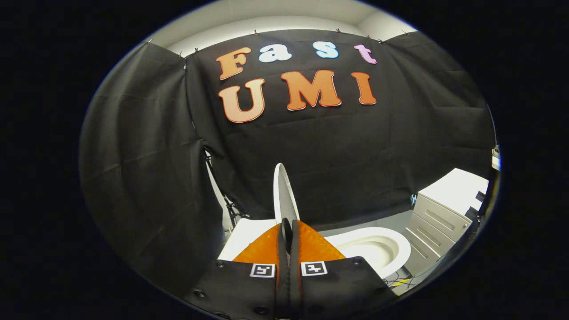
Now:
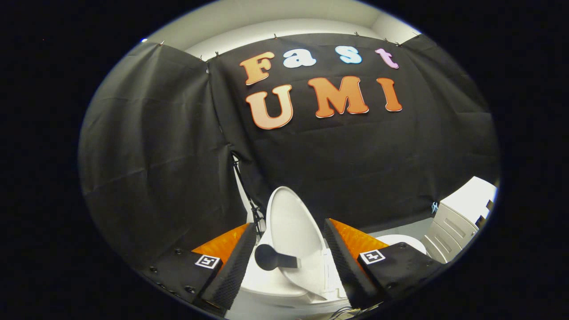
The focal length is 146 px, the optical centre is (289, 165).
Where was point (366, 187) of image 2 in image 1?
[340, 180]
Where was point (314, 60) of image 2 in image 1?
[289, 55]
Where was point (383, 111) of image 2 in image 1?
[356, 104]
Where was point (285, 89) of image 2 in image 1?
[258, 82]
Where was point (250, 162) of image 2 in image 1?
[223, 157]
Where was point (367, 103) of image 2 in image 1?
[340, 96]
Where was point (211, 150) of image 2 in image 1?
[183, 145]
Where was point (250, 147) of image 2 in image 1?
[222, 142]
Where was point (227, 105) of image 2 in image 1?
[200, 99]
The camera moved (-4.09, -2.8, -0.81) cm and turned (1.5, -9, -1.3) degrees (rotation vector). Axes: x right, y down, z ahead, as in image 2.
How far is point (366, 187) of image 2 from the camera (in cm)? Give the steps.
Same point in image 1: (340, 180)
Lens distortion: too large to triangulate
Depth by eye ~ 110.2 cm
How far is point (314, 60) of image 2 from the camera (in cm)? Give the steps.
Same point in image 1: (289, 55)
Lens distortion: too large to triangulate
Depth by eye ~ 82.3 cm
